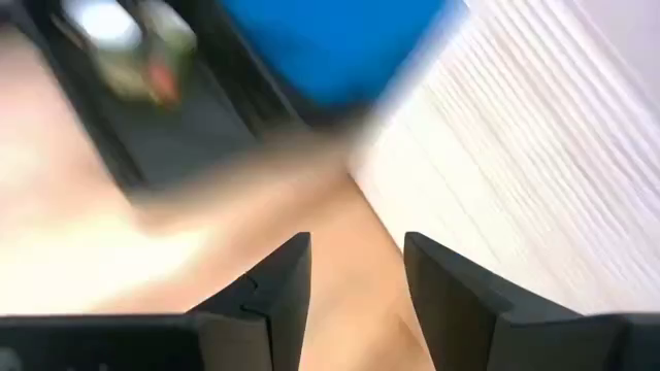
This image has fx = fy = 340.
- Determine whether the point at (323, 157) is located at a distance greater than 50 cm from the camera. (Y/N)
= N.
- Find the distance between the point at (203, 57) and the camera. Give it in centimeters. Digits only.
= 25.5
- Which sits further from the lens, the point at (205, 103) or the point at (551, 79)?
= point at (205, 103)
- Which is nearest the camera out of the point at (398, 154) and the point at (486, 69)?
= point at (486, 69)
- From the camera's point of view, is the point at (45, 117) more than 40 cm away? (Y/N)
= N.
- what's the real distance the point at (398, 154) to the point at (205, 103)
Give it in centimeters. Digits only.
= 15.2
